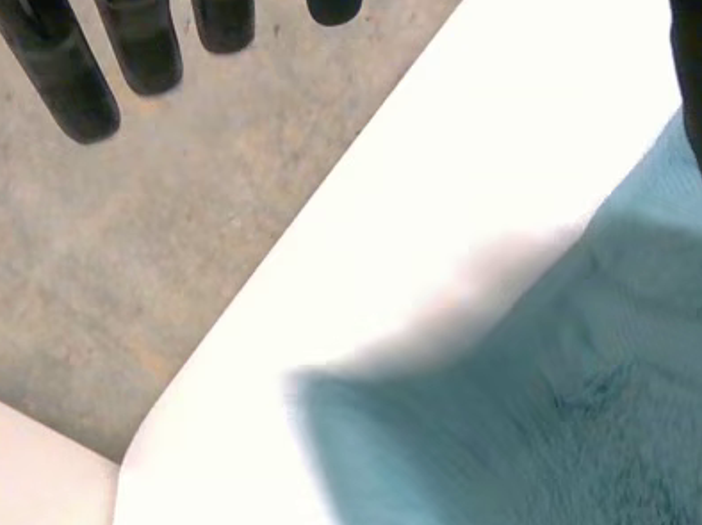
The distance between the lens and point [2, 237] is 52.2 centimeters.
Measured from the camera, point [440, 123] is 45.3 centimeters away.
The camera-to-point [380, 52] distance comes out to 55.8 centimeters.
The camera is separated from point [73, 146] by 52.0 centimeters.
